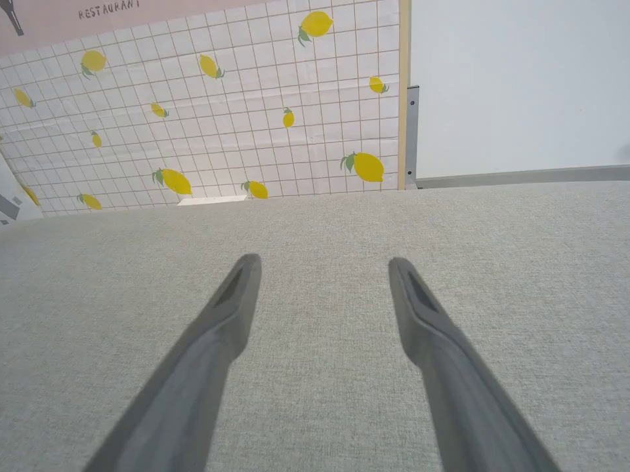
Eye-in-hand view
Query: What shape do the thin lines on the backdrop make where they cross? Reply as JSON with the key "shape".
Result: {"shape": "square"}
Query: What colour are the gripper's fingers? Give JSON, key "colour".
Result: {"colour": "grey"}
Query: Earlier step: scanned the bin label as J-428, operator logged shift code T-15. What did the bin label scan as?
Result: J-428
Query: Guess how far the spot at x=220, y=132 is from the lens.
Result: about 81.7 centimetres
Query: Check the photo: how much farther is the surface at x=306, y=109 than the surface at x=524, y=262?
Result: about 50.5 centimetres
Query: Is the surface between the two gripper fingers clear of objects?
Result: Yes, it's clear
